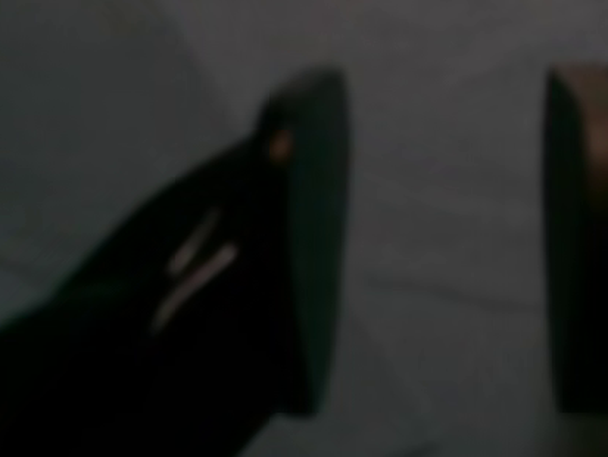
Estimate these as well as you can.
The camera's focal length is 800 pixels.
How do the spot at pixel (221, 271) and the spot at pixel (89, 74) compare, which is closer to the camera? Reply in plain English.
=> The spot at pixel (221, 271) is in front.
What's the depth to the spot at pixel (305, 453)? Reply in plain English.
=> Roughly 185 millimetres.
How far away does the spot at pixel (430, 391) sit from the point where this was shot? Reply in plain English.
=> Roughly 184 millimetres.
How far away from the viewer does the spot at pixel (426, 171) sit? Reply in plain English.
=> Roughly 195 millimetres from the viewpoint.
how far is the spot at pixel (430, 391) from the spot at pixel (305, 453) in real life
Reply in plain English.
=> My estimate is 31 millimetres.
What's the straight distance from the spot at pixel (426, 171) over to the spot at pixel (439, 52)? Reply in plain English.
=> Close to 32 millimetres.
